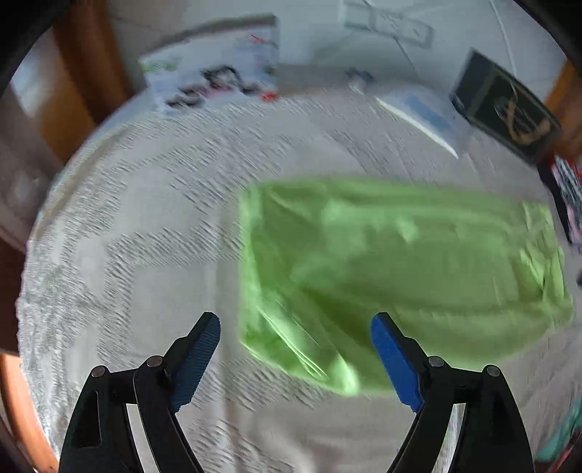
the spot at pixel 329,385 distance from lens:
14.9 centimetres
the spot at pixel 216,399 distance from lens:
14.3 centimetres
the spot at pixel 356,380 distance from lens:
14.5 centimetres
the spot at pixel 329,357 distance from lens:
14.0 centimetres
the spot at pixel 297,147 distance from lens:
24.3 centimetres
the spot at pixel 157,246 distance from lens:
19.4 centimetres
